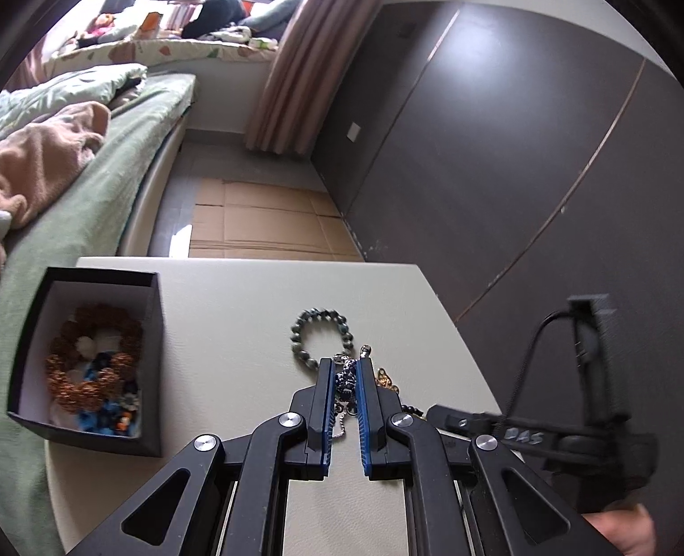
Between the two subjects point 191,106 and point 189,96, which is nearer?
point 189,96

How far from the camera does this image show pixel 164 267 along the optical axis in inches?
9.16

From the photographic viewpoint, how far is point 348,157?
1.29 metres

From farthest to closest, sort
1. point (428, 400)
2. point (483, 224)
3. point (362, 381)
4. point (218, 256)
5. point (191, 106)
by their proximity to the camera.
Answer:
point (191, 106), point (218, 256), point (483, 224), point (428, 400), point (362, 381)

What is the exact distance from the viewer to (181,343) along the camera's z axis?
0.632 feet

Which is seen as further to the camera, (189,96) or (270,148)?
(270,148)

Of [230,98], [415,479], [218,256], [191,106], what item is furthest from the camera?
[230,98]

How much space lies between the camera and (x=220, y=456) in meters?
0.06

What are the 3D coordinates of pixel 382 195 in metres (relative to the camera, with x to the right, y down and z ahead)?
(0.161, -0.329, 1.052)

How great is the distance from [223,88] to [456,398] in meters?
1.71

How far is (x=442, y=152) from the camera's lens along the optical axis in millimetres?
782

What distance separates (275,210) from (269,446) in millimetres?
1182

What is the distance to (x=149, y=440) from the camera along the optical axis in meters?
0.11

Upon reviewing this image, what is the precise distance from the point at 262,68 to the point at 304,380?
1.64 metres

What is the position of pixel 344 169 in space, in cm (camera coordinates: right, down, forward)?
(1.2, -54.4, 131.1)

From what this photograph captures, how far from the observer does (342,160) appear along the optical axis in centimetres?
133.2

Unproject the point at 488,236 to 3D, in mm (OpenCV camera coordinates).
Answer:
(387, -114, 653)

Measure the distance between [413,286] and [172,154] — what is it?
42.43 inches

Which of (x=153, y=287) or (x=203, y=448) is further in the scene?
(x=153, y=287)

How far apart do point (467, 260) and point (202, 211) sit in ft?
3.19

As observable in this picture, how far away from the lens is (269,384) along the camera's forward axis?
203mm

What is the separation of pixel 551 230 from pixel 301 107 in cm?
138.9

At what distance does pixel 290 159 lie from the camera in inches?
63.15
